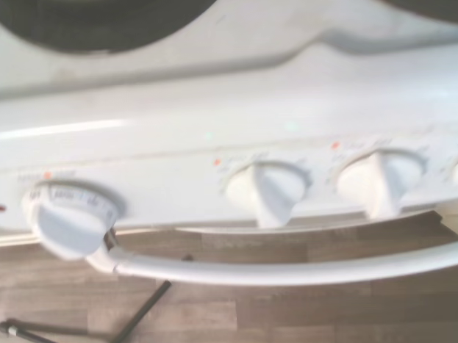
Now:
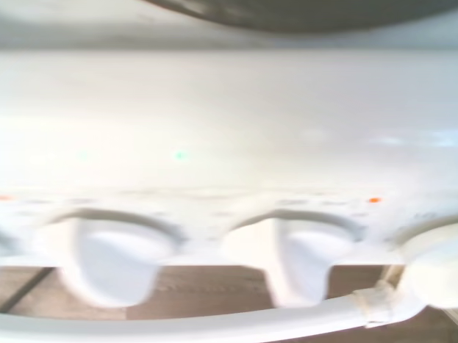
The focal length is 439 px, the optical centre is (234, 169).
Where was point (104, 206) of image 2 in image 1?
[393, 145]
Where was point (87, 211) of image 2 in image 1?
[379, 150]
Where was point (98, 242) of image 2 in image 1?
[389, 168]
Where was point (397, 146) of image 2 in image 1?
out of view
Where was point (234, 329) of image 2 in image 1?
[429, 258]
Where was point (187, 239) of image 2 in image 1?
[427, 171]
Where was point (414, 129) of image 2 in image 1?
out of view
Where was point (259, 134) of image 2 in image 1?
out of view
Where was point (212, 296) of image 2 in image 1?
[315, 301]
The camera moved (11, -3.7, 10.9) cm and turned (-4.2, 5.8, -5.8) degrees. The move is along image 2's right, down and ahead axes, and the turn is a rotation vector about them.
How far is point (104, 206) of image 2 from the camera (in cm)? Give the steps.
In image 1: (393, 145)
Lens distortion: small
Corrected for the turn = (393, 145) rotated by (4.2, -5.8, 5.8) degrees = (348, 127)
Parallax in x = 348 - 104 = 244 px
Pixels from centre = 348 - 234 = 114 px
Depth = (focal length * move right - pixels from centre * move ahead) / parallax = (439 * 11 - 114 * 10.9) / 244 = (4829 - 1242.6) / 244 = 3586.4 / 244 = 14.7 cm
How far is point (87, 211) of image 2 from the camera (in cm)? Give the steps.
In image 1: (379, 150)
Lens distortion: small
Corrected for the turn = (379, 150) rotated by (4.2, -5.8, 5.8) degrees = (334, 131)
Parallax in x = 334 - 87 = 247 px
Pixels from centre = 334 - 234 = 100 px
Depth = (focal length * move right - pixels from centre * move ahead) / parallax = (439 * 11 - 100 * 10.9) / 247 = (4829 - 1090) / 247 = 3739 / 247 = 15.1 cm
